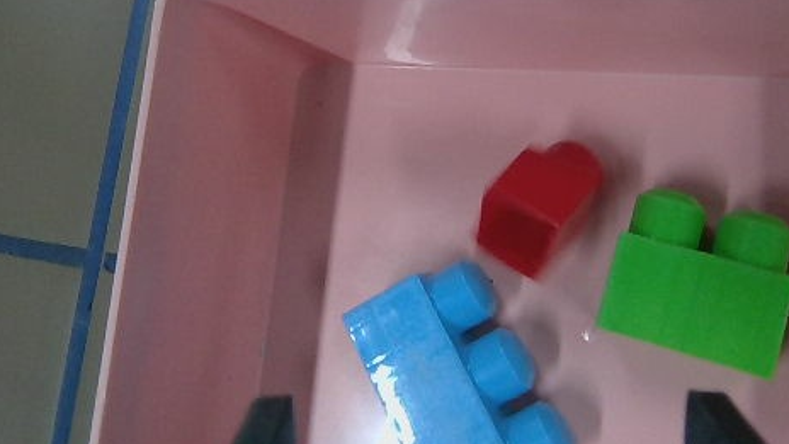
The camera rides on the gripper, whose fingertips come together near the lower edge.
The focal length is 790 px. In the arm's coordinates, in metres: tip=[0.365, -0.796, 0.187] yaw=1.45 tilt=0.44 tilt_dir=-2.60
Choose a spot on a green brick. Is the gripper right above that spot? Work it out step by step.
Green brick: pixel (718, 305)
Going straight down, the gripper lands at: (583, 371)
Error right in the image ≈ 0.053 m
Error up in the image ≈ 0.025 m
Image right, in the arm's axes = (cos(yaw), sin(yaw)) = (cos(1.45), sin(1.45)) = (0.121, 0.993)
Image up, in the arm's axes = (-sin(yaw), cos(yaw)) = (-0.993, 0.121)
Move = error right × image right + error up × image up = 0.053 × (0.121, 0.993) + 0.025 × (-0.993, 0.121) = (-0.018, 0.056) m
Goal = tip + move = (0.365, -0.796) + (-0.018, 0.056) = (0.347, -0.740) m
Distance to move = √((-0.018)² + 0.056²) = 0.059 m
Lined up (within 0.02 m)? 0.059 ≥ 0.02, so no
